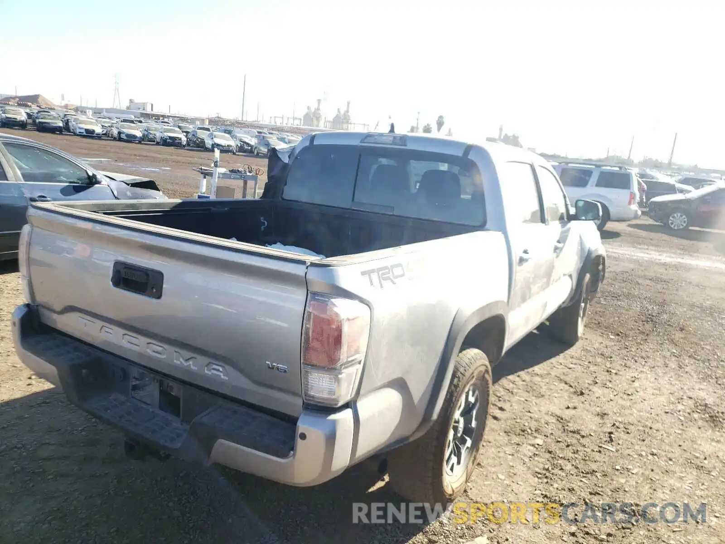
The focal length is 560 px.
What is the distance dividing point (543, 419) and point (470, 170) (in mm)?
2068

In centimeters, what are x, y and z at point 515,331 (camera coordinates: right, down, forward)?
(107, 42, 391)

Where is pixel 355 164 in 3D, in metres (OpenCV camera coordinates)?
(-0.06, -0.81, 4.25)

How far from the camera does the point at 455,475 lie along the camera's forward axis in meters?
3.21

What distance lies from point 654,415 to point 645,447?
64 centimetres

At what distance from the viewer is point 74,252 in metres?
2.78

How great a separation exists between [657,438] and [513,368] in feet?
4.67

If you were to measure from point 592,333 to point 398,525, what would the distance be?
4.56 metres

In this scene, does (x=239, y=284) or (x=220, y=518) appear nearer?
(x=239, y=284)

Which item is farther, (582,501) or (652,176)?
(652,176)

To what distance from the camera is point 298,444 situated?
2133mm

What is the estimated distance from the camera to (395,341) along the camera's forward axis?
7.73 feet

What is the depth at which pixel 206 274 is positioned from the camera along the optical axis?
2.34 meters

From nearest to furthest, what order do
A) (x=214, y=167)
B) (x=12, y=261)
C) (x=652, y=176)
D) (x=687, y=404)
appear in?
(x=687, y=404) → (x=12, y=261) → (x=214, y=167) → (x=652, y=176)

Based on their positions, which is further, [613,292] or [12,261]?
[613,292]

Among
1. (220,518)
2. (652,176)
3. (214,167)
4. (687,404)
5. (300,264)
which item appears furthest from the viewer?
(652,176)

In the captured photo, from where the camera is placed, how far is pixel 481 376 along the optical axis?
325cm

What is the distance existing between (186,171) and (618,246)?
665 inches

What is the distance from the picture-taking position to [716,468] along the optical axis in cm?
391

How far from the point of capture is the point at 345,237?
4.27 meters

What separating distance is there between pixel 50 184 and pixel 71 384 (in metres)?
4.81

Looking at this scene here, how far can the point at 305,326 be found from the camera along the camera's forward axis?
6.95ft

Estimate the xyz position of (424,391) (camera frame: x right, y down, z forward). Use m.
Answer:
(0.29, 0.57, 2.66)
